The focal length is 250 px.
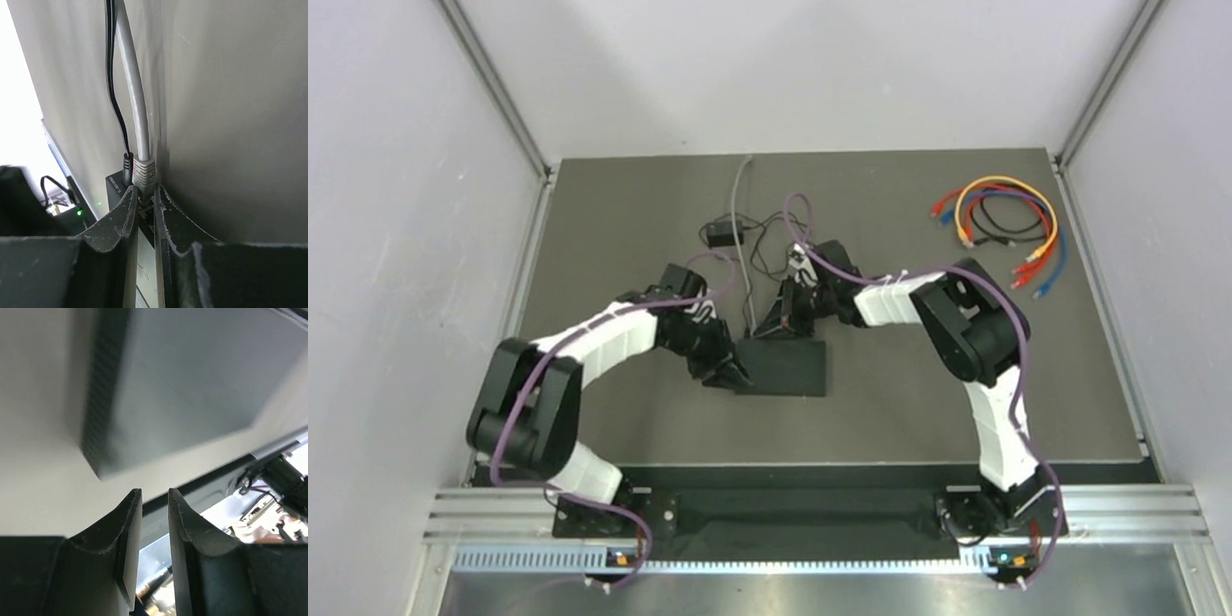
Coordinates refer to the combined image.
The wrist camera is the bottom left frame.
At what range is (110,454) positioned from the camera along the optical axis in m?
0.136

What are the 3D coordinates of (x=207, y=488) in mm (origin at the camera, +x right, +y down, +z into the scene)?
(85, 42, 396)

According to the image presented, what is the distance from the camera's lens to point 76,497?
0.192 meters

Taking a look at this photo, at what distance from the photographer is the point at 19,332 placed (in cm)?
8.8

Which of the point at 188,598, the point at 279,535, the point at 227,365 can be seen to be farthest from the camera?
the point at 279,535

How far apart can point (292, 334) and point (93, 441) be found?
13.8 centimetres

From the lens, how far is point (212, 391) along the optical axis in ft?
0.483

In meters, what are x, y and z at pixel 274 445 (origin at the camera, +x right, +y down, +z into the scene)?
(0.225, -0.031, 0.467)

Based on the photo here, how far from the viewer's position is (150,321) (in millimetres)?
90

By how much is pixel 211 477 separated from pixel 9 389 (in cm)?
32.4

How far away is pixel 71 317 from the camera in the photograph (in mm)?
95

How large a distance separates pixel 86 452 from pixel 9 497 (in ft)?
0.172

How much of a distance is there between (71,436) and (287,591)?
13.1cm

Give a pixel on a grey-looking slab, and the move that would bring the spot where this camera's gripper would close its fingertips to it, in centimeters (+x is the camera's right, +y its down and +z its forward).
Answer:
(188, 385), offset (1.8, -5.9, -1.9)

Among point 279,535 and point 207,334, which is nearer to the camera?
point 207,334

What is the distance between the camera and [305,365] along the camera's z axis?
0.271 m

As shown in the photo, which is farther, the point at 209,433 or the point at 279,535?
the point at 279,535

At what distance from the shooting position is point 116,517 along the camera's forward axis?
0.098m
